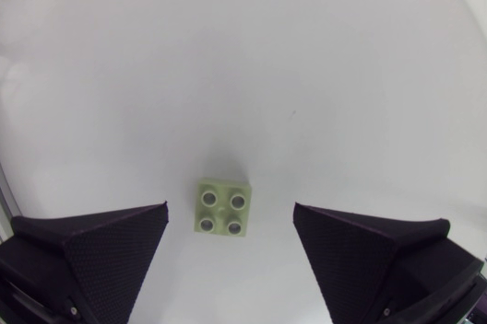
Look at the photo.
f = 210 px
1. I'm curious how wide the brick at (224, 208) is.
It measures about 3.1 cm.
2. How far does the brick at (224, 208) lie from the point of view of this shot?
Roughly 12.0 cm.
